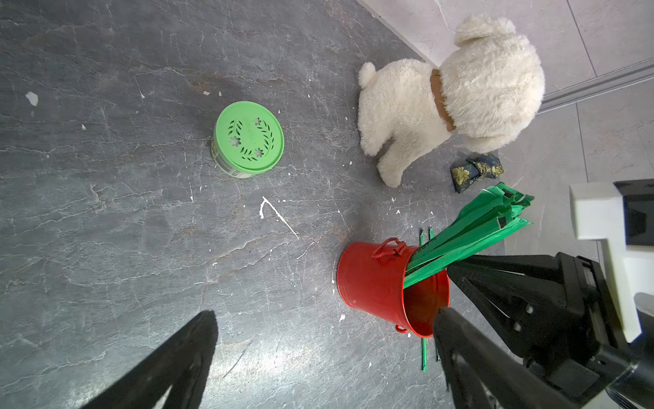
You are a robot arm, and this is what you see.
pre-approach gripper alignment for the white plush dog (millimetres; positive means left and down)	-155, -62
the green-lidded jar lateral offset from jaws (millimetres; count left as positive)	+76
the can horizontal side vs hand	right
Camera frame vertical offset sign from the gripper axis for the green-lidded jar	up
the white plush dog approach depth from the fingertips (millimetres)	267
